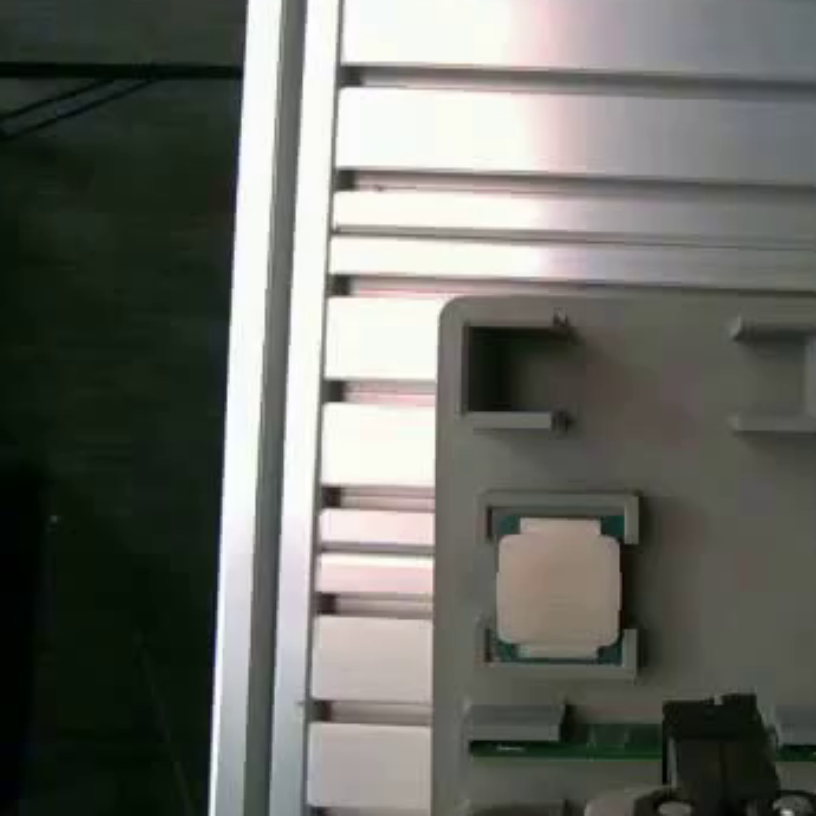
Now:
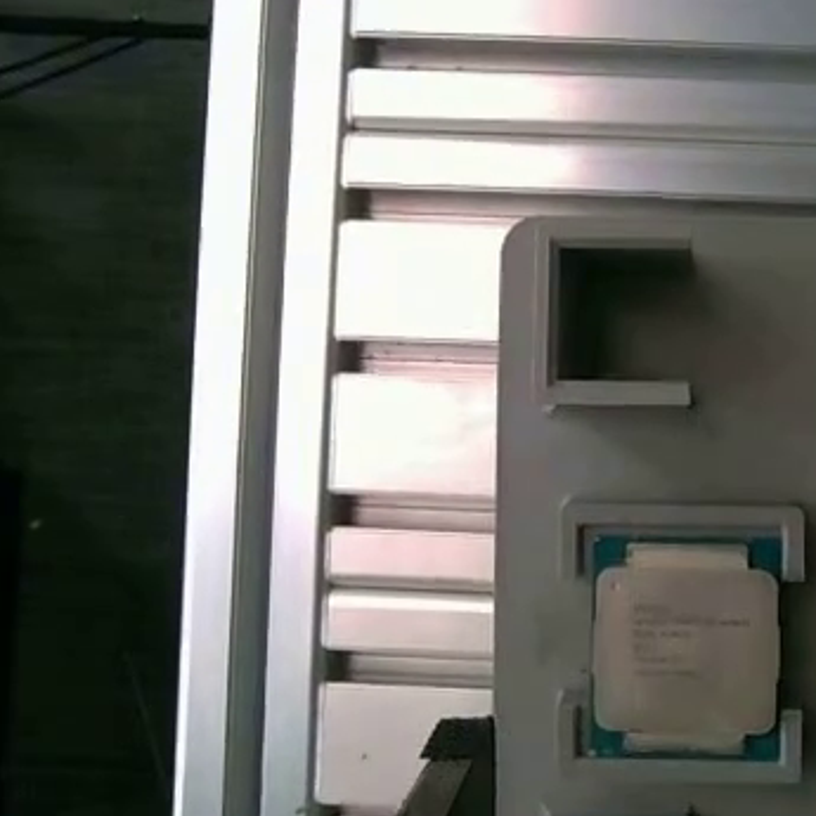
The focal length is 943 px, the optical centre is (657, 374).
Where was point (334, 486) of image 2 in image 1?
[325, 480]
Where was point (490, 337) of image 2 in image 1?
[433, 378]
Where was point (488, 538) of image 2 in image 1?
[430, 516]
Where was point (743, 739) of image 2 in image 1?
[597, 649]
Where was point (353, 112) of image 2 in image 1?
[337, 221]
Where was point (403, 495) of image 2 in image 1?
[376, 486]
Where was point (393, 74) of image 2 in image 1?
[366, 194]
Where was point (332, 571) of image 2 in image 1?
[323, 539]
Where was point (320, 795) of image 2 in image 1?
[315, 693]
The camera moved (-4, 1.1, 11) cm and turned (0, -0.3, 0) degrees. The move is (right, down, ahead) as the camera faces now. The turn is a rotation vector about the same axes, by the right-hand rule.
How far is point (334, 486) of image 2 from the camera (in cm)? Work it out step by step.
Match in image 1: (325, 480)
Lens distortion: small
Without the rotation = (325, 480) rotated by (0, 0.3, 0) degrees = (331, 480)
Shift in y = 480 − 486 = -6 px, too small to triangulate
Depth by eye ≈ 24.3 cm
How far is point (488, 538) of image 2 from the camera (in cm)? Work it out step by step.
Match in image 1: (430, 516)
Lens distortion: small
Without the rotation = (430, 516) rotated by (0, 0.3, 0) degrees = (435, 516)
Shift in x = 435 − 488 = -53 px
Pixels from centre = 435 − 657 = -222 px
Depth = (focal length × move right − pixels from centre × move ahead) ÷ shift = (943 × (-4) − (-222) × 11) ÷ (-53) = (-3772 − (-2442)) ÷ (-53) = -1330 ÷ (-53) = 25.1 cm
